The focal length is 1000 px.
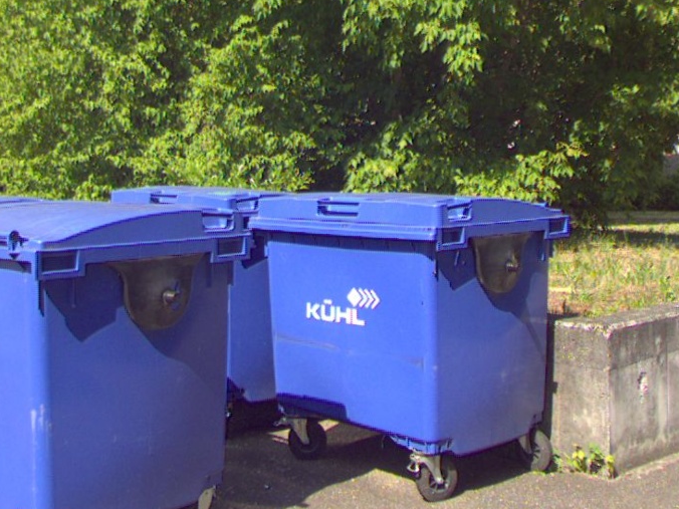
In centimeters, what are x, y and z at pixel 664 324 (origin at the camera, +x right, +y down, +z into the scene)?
(162, 33, 539)

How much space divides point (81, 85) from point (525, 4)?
4.34 meters

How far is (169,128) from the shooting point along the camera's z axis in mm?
9365

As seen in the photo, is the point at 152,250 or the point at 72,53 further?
the point at 72,53

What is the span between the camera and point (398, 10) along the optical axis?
7823 millimetres

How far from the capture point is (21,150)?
10.1 metres

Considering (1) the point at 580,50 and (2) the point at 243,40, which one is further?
(1) the point at 580,50

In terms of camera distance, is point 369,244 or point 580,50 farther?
point 580,50

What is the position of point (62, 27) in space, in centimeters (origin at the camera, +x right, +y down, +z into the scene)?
(-244, -193, 849)

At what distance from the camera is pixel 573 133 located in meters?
10.1

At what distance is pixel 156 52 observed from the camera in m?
9.59

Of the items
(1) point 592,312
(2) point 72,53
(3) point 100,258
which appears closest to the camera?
(3) point 100,258

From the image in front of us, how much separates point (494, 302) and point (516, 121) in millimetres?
6634

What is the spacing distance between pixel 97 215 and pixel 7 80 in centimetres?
753

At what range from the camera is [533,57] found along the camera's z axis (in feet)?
38.2

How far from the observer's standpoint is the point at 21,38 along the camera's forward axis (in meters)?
9.37

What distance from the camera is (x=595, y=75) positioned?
9837mm

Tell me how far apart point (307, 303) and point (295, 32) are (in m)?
4.74

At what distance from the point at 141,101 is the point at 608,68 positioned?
14.9ft

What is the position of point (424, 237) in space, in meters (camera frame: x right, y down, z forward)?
(0.35, -0.07, 4.41)

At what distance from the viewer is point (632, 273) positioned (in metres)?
6.73

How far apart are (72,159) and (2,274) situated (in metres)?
6.80

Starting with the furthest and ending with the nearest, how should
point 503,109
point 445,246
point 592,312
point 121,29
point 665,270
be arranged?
point 503,109
point 121,29
point 665,270
point 592,312
point 445,246
